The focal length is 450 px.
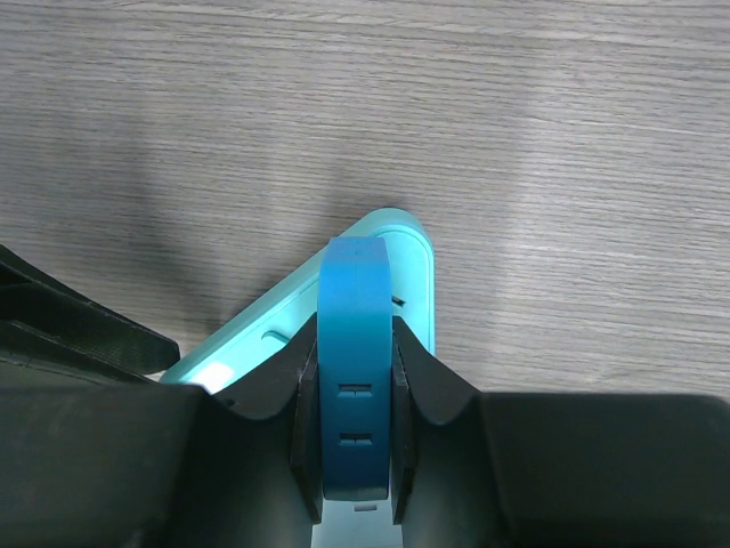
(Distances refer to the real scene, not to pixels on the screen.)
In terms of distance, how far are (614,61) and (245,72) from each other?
148mm

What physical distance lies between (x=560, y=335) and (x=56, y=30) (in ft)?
0.831

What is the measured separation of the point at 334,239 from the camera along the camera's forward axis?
127 mm

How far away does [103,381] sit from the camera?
0.139m

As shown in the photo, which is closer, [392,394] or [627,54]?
[392,394]

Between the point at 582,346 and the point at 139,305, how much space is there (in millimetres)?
206

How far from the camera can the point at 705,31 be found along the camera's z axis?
17.1 cm

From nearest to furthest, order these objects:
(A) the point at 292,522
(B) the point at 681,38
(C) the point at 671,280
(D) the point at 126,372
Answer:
1. (A) the point at 292,522
2. (D) the point at 126,372
3. (B) the point at 681,38
4. (C) the point at 671,280

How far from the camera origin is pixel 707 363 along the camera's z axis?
7.86 inches

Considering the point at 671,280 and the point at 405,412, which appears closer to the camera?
the point at 405,412

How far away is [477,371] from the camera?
0.680ft

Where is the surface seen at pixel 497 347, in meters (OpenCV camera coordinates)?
(0.060, 0.034, 0.204)

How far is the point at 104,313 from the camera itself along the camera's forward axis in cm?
16.9

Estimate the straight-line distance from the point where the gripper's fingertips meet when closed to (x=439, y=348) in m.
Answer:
0.069

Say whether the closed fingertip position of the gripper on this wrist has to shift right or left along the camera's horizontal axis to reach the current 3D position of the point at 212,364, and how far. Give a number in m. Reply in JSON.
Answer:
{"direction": "left", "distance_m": 0.053}

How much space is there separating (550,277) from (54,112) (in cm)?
22.8

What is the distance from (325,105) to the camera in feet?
0.608

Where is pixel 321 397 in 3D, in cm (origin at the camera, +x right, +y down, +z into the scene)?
(-1.0, 2.8, 10.0)

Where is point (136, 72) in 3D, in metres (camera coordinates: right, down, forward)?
(-0.097, -0.085, 0.187)

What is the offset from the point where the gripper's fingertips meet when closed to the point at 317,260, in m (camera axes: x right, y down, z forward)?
(-0.015, -0.022, 0.009)

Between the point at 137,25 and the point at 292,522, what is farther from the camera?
the point at 137,25

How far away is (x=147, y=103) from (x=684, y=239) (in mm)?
236

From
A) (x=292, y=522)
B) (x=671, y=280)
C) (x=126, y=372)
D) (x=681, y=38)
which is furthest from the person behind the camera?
(x=671, y=280)

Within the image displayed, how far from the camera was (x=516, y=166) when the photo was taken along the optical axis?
186 millimetres

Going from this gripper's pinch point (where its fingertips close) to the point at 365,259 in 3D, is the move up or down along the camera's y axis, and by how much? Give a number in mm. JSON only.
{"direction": "up", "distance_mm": 21}

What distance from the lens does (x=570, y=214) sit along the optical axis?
189 millimetres

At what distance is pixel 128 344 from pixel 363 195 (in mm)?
113
